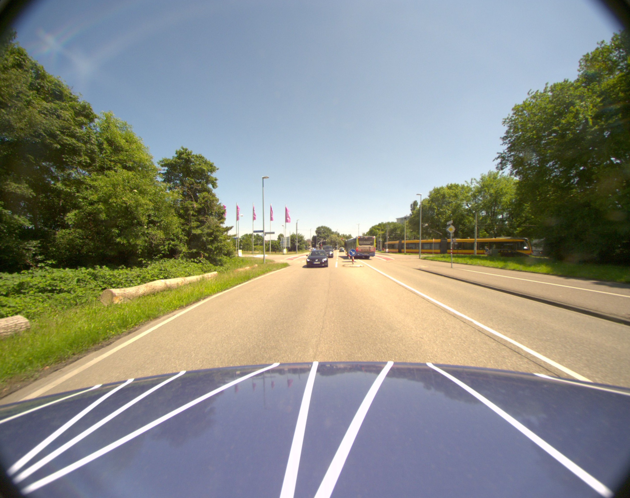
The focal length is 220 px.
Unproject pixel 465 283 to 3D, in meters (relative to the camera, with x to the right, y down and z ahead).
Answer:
(7.03, 1.49, 10.46)

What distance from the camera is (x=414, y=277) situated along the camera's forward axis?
41.2 ft

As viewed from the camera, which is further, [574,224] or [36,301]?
[574,224]

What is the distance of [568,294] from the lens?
7347 mm

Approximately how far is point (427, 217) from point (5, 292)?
225 ft

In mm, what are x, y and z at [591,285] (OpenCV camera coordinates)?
(10460, 1286, 8396)

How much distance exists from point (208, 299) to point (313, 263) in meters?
10.8

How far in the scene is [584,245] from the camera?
56.0ft

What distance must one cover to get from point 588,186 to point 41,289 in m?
31.7

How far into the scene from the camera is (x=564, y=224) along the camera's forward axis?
1821 cm

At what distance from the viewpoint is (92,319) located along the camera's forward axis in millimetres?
5160

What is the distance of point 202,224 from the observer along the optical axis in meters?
18.1

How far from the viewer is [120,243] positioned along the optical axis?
31.1 feet

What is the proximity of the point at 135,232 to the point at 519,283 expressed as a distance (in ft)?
59.0

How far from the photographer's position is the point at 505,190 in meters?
46.7

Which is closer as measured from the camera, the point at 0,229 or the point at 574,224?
the point at 0,229

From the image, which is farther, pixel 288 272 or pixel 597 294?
pixel 288 272

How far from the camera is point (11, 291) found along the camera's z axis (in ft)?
19.7

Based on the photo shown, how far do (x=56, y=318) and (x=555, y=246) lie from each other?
3375cm

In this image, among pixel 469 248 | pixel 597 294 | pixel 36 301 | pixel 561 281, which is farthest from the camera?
pixel 469 248

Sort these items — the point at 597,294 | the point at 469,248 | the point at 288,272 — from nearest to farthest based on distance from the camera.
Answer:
the point at 597,294 → the point at 288,272 → the point at 469,248

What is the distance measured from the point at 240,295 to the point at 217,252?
10.1 meters

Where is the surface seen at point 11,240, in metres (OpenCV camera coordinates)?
(-11.07, -0.40, 8.03)
